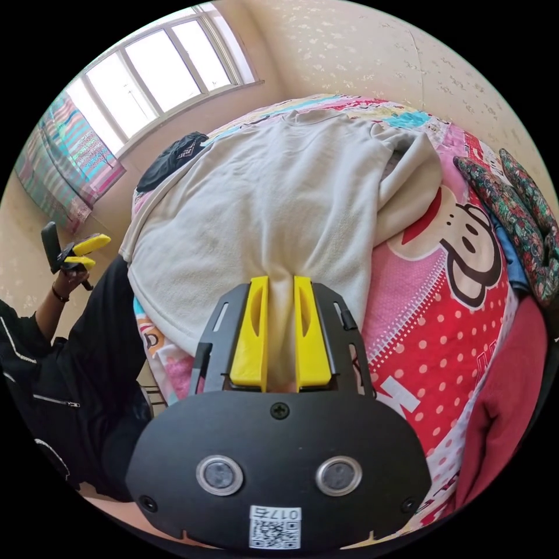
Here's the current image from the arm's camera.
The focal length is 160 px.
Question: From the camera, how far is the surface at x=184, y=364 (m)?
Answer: 0.129 meters

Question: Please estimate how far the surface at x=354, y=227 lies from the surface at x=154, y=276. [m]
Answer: 0.251 meters

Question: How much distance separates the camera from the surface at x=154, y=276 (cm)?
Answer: 18.4 centimeters

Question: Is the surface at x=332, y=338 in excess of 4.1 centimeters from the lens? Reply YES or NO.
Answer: YES

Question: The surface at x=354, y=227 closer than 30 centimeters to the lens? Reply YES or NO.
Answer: YES

